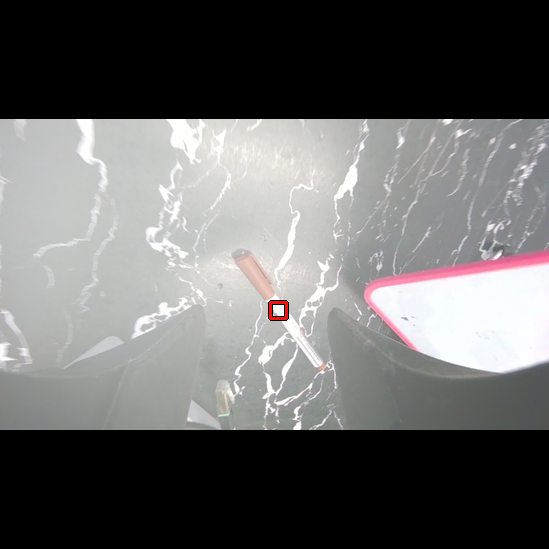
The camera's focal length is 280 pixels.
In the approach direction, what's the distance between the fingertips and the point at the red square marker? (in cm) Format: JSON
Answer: {"result_cm": 4.7}
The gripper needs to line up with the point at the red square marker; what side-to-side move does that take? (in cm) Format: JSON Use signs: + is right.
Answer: {"right_cm": 1.0}
